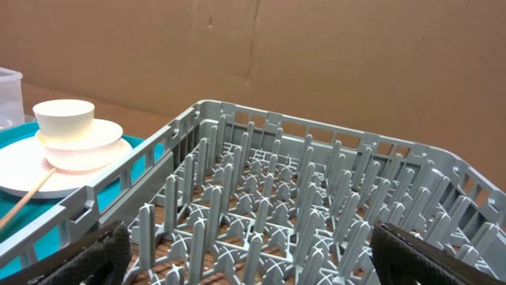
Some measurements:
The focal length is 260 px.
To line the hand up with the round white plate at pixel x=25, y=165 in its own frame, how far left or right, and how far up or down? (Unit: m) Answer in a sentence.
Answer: The alignment correction needed for the round white plate at pixel x=25, y=165 in gripper coordinates is 0.318 m to the left and 0.109 m down.
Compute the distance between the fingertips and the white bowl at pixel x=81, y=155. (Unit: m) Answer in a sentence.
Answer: The white bowl at pixel x=81, y=155 sits 0.370 m from the gripper's fingertips.
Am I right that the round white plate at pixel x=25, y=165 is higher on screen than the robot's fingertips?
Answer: Yes.
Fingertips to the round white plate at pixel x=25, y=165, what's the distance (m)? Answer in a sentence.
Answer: The round white plate at pixel x=25, y=165 lies roughly 0.411 m from the fingertips.
